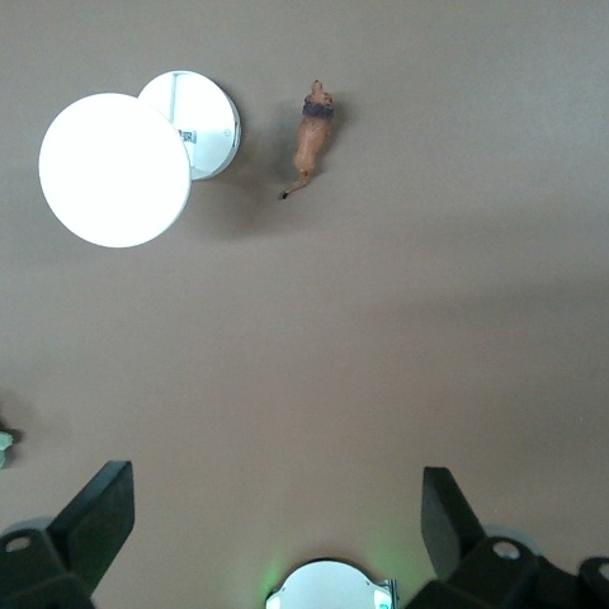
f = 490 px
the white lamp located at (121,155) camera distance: 0.38m
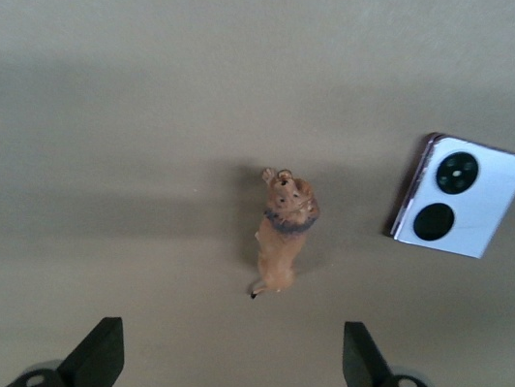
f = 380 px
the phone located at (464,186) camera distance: 0.27m
